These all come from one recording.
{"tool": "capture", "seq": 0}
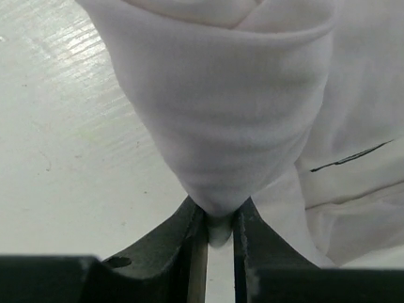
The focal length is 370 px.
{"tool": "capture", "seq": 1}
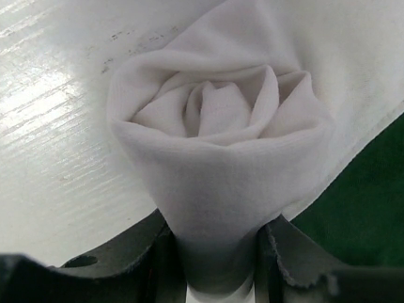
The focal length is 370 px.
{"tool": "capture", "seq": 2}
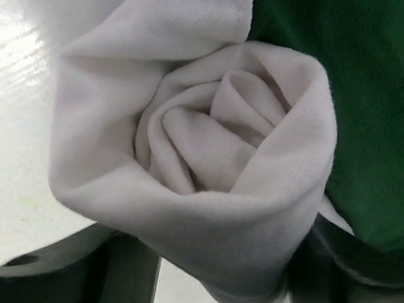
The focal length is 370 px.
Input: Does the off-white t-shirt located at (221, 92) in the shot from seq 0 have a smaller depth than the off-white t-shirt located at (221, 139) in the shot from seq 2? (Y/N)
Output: N
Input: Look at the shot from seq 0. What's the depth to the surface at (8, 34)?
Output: 0.12 m
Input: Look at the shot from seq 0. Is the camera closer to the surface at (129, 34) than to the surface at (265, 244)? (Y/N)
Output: N
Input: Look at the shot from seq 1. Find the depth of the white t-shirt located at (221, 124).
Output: 0.12 m
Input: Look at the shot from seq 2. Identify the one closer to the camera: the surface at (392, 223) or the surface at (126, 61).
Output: The surface at (126, 61)
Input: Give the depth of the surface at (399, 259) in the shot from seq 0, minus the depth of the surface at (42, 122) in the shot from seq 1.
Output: 0.16 m
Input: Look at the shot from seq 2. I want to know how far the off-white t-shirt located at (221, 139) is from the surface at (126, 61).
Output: 0.03 m
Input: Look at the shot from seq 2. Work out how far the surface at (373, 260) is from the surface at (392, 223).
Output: 0.15 m
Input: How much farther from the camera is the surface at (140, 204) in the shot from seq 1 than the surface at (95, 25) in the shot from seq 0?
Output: 0.03 m
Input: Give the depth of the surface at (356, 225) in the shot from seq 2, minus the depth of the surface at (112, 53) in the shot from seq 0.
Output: 0.06 m
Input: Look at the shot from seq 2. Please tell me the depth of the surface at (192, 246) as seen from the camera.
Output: 0.09 m
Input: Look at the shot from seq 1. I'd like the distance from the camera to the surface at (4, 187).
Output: 0.14 m
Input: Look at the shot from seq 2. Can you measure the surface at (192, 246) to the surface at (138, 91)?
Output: 0.04 m
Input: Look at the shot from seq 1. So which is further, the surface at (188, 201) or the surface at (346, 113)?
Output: The surface at (346, 113)
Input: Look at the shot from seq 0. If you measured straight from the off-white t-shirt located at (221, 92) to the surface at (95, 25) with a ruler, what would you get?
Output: 0.05 m
